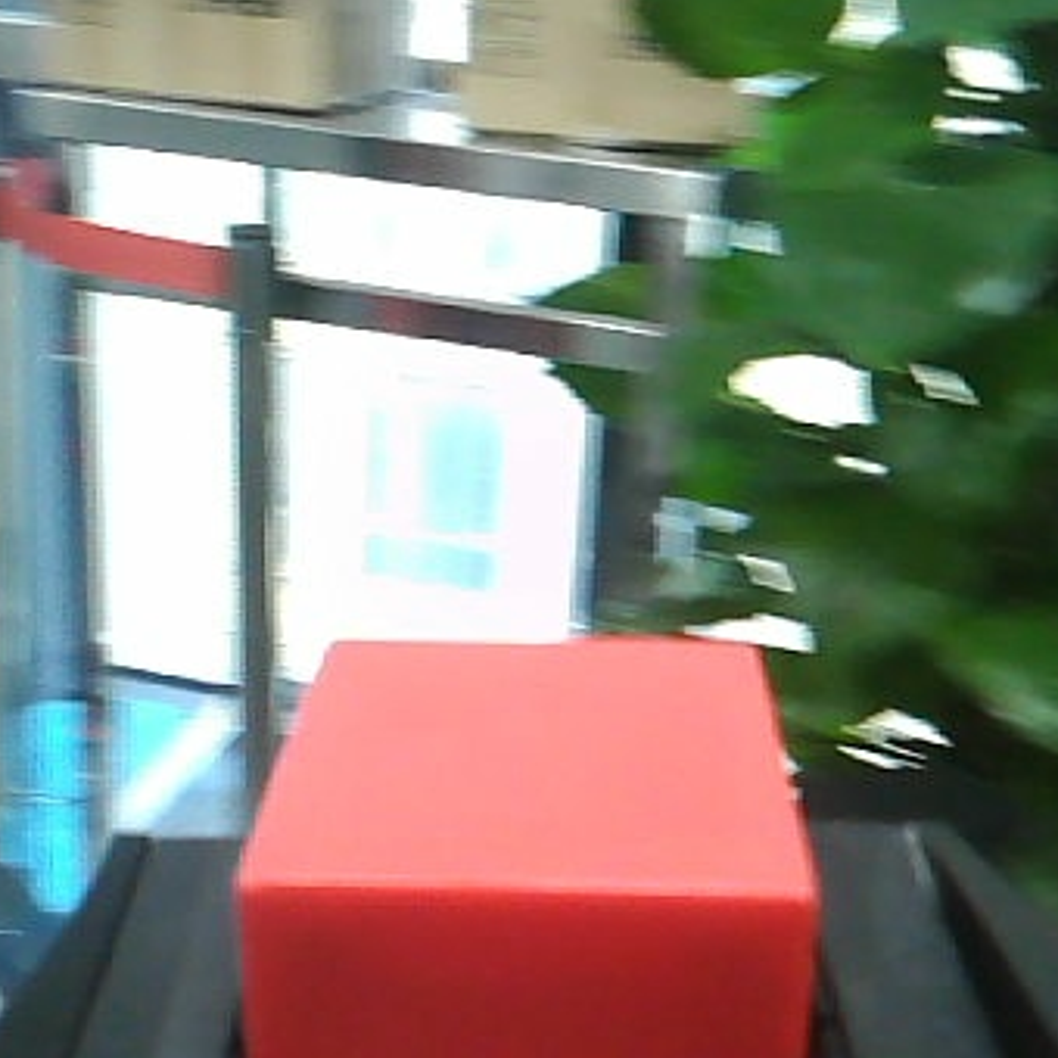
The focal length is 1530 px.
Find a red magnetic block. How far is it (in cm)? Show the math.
Location: (527, 875)
Edge pixels: (247, 973), (810, 973)
Span in pixels = 810 − 247 = 563 px
Real span ≈ 3.2 cm
Depth = focal length × real span / span in pixels = 1530 × 3.2 / 563 = 8.7 cm
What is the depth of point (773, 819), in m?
0.09
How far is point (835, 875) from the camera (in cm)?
10.7
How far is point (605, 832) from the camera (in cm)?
8.6
